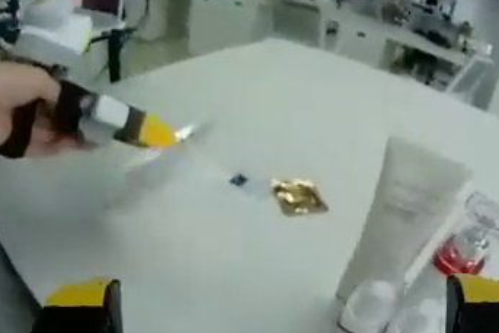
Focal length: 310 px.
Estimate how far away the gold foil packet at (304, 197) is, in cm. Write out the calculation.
Physical span ≈ 6.4 cm
Opposite edges: (275, 197), (322, 197)
Span in pixels = 322 − 275 = 47 px
Distance = focal length × physical span ÷ span in pixels = 310 × 6.4 ÷ 47 = 42.2 cm
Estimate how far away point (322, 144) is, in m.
0.542
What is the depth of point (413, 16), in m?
3.262
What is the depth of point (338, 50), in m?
2.406
